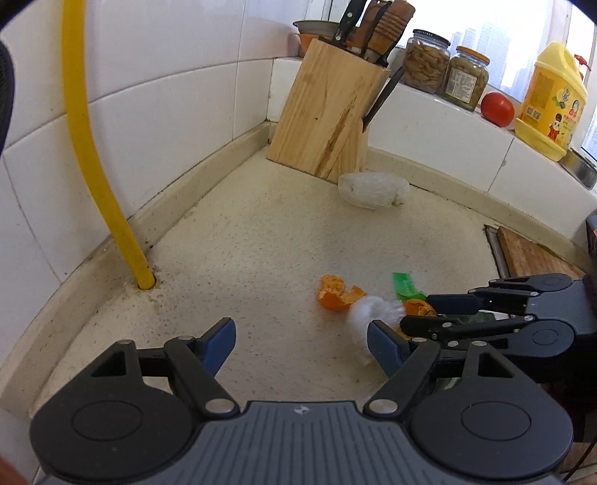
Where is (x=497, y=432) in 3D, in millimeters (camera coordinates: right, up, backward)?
(43, -38, -41)

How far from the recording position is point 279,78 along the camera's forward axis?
43.5cm

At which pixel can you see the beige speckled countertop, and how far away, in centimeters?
[268, 239], 31.7 centimeters

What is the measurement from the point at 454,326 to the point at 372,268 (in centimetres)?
15.0

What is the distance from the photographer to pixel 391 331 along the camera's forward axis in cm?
12.5

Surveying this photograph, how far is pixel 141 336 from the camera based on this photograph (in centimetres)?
20.7

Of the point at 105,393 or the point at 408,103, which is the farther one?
the point at 408,103

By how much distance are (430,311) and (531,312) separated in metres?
0.09

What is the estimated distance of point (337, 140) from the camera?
0.38 meters

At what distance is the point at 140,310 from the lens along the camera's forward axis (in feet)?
0.74

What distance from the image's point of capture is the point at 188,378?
0.07 metres

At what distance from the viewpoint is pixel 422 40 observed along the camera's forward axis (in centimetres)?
33.9

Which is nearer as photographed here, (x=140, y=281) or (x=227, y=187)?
(x=140, y=281)

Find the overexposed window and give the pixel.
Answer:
[497,37]

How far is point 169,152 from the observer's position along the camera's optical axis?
27.6cm

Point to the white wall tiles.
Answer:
(157, 112)

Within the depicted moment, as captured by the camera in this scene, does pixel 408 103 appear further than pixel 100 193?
Yes

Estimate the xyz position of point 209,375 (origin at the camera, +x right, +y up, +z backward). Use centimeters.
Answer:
(-2.6, -3.4, -7.3)

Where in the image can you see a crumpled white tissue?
(368, 317)

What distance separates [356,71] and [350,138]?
10.2 cm

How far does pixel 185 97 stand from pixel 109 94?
0.11 metres
